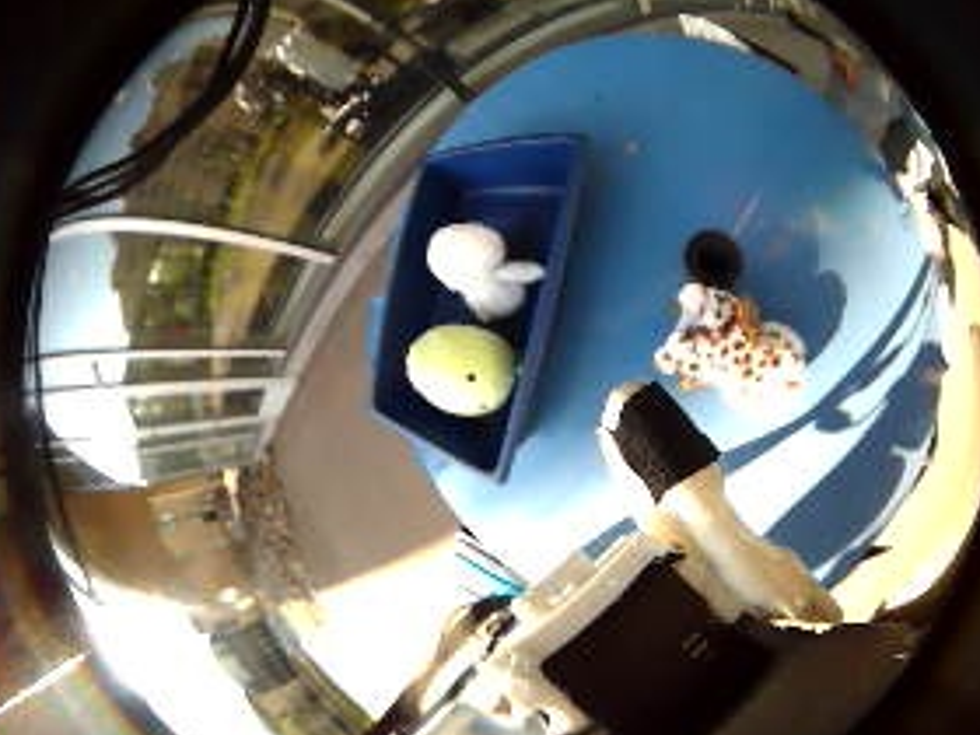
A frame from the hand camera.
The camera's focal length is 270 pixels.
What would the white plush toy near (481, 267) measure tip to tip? The estimated length of the white plush toy near (481, 267) is 12.9 cm.
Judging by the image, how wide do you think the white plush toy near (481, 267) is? The white plush toy near (481, 267) measures 7.8 cm across.
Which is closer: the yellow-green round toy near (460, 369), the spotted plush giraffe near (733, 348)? Comparing the yellow-green round toy near (460, 369) with the spotted plush giraffe near (733, 348), the nearer to the camera is the spotted plush giraffe.
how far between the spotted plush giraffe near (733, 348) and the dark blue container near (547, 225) The actual distance between the spotted plush giraffe near (733, 348) and the dark blue container near (547, 225) is close to 26.5 cm.
